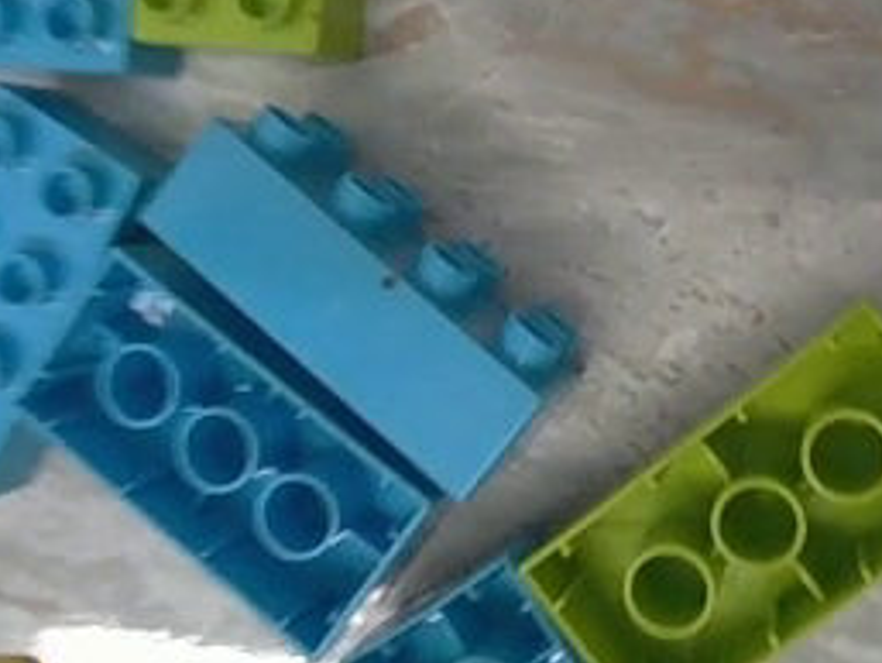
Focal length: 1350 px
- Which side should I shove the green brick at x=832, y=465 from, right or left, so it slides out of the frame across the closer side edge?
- Left.
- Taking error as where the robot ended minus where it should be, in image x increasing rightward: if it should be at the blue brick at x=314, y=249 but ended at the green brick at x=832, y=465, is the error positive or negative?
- Positive.
